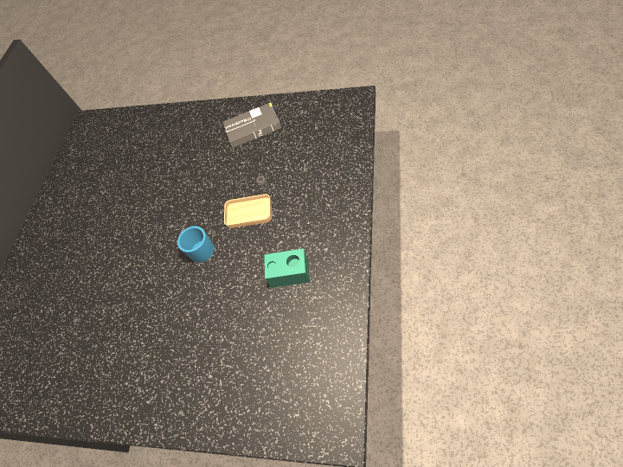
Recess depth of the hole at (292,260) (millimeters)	18
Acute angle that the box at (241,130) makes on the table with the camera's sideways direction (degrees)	20
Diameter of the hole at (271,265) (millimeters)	18
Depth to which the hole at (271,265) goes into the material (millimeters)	6
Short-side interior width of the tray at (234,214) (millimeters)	66
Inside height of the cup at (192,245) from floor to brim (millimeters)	54
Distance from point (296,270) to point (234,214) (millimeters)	243
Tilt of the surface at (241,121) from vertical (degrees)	90
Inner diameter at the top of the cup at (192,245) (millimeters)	54
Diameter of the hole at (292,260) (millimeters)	27
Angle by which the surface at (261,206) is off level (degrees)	0
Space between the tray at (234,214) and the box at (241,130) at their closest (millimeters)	176
